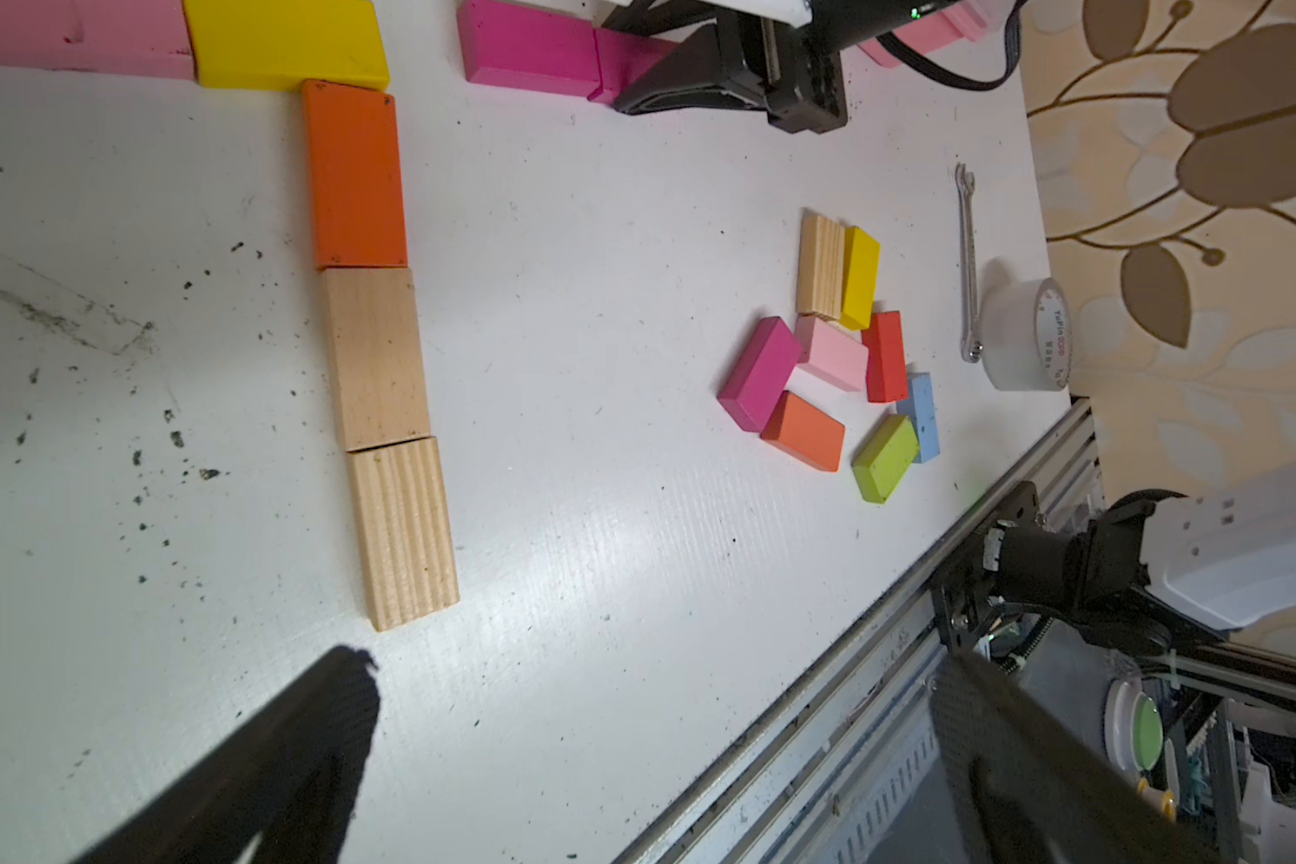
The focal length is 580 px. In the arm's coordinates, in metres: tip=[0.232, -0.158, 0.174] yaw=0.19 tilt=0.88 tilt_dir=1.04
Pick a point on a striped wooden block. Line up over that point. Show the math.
Striped wooden block: at (405, 536)
Spot straight below the gripper: (405, 549)
Error right in the image ≈ 0.000 m
Error up in the image ≈ 0.004 m
Image right, in the arm's axes = (cos(yaw), sin(yaw)) = (cos(0.19), sin(0.19)) = (0.982, 0.189)
Image up, in the arm's axes = (-sin(yaw), cos(yaw)) = (-0.189, 0.982)
Move = error right · image right + error up · image up = 0.000 · (0.982, 0.189) + 0.004 · (-0.189, 0.982) = (-0.001, 0.004) m
Target = tip + move = (0.232, -0.158) + (-0.001, 0.004) = (0.231, -0.154) m
Length of the move = √((-0.001)² + 0.004²) = 0.004 m
Lined up before moving (within 0.02 m)? 0.004 < 0.02, so yes
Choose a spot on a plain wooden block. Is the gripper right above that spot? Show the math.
Plain wooden block: at (373, 357)
Spot straight below the gripper: (405, 549)
Error right in the image ≈ -0.015 m
Error up in the image ≈ 0.063 m
Image right, in the arm's axes = (cos(yaw), sin(yaw)) = (cos(0.19), sin(0.19)) = (0.982, 0.189)
Image up, in the arm's axes = (-sin(yaw), cos(yaw)) = (-0.189, 0.982)
Move = error right · image right + error up · image up = -0.015 · (0.982, 0.189) + 0.063 · (-0.189, 0.982) = (-0.027, 0.059) m
Target = tip + move = (0.232, -0.158) + (-0.027, 0.059) = (0.205, -0.099) m
Length of the move = √((-0.027)² + 0.059²) = 0.065 m
Lined up (within 0.02 m)? 0.065 ≥ 0.02, so no
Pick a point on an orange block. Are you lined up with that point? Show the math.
Orange block: at (354, 179)
Spot straight below the gripper: (405, 549)
Error right in the image ≈ -0.026 m
Error up in the image ≈ 0.121 m
Image right, in the arm's axes = (cos(yaw), sin(yaw)) = (cos(0.19), sin(0.19)) = (0.982, 0.189)
Image up, in the arm's axes = (-sin(yaw), cos(yaw)) = (-0.189, 0.982)
Move = error right · image right + error up · image up = -0.026 · (0.982, 0.189) + 0.121 · (-0.189, 0.982) = (-0.048, 0.114) m
Target = tip + move = (0.232, -0.158) + (-0.048, 0.114) = (0.184, -0.044) m
Length of the move = √((-0.048)² + 0.114²) = 0.124 m
Lined up (within 0.02 m)? 0.124 ≥ 0.02, so no
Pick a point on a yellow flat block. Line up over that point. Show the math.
Yellow flat block: at (281, 37)
Spot straight below the gripper: (405, 549)
Error right in the image ≈ -0.051 m
Error up in the image ≈ 0.162 m
Image right, in the arm's axes = (cos(yaw), sin(yaw)) = (cos(0.19), sin(0.19)) = (0.982, 0.189)
Image up, in the arm's axes = (-sin(yaw), cos(yaw)) = (-0.189, 0.982)
Move = error right · image right + error up · image up = -0.051 · (0.982, 0.189) + 0.162 · (-0.189, 0.982) = (-0.081, 0.149) m
Target = tip + move = (0.232, -0.158) + (-0.081, 0.149) = (0.151, -0.009) m
Length of the move = √((-0.081)² + 0.149²) = 0.170 m
Lined up before moving (within 0.02 m)? 0.170 ≥ 0.02, so no
